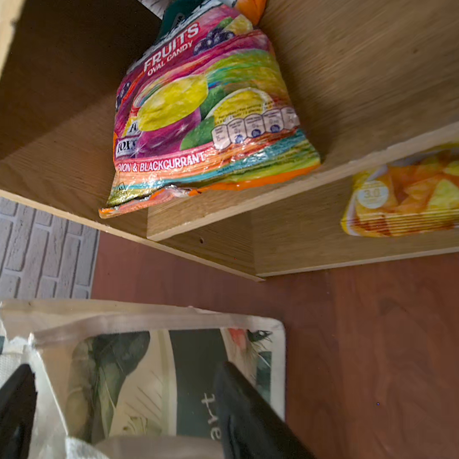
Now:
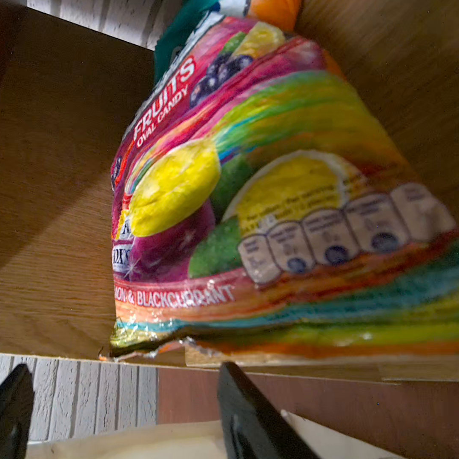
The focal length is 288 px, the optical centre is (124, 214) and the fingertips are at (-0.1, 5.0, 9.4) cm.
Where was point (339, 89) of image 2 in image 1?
[272, 62]
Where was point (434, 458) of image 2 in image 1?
[273, 316]
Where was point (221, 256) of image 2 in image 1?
[201, 137]
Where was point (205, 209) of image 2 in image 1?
[195, 113]
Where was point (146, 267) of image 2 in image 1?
[150, 147]
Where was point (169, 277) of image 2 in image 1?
[166, 151]
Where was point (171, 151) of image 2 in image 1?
[176, 80]
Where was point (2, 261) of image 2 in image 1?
[31, 138]
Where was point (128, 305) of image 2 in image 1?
[132, 173]
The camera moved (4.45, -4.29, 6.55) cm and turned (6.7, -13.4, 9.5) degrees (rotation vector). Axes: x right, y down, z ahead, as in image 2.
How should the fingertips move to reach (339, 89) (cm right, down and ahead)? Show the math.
Match in image 1: (272, 62)
Lens distortion: small, but non-square pixels can throw off triangulation
Estimated depth ≈ 7.8 cm
Right of the camera ≈ 5.8 cm
Down from the camera ≈ -3.2 cm
Offset = (right, down, depth) − fingertips = (5.8, -3.2, 7.8) − (-0.1, 5.0, 9.4) = (5.9, -8.2, -1.6) cm
Between the fingers? no
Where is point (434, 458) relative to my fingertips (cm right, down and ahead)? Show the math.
Match in image 1: (273, 316)
Lens distortion: small
Corrected for the turn = (273, 316) rotated by (-6.7, 13.4, -9.5) degrees = (406, 340)
Disparity in y = 340 − 458 = -118 px
Pixels from centre = 340 − 214 = 126 px
Depth = (focal length × move down − pixels from centre × move ahead) / disparity = (288 × (-4.29) − 126 × 6.55) / (-118) = (-1235.52 − 825.3) / (-118) = -2060.82 / (-118) = 17.5 cm
Right of the camera ≈ 19.0 cm
Down from the camera ≈ 13.8 cm
Offset = (right, down, depth) − fingertips = (19.0, 13.8, 17.5) − (-0.1, 5.0, 9.4) = (19.1, 8.8, 8.1) cm
Between the fingers? no
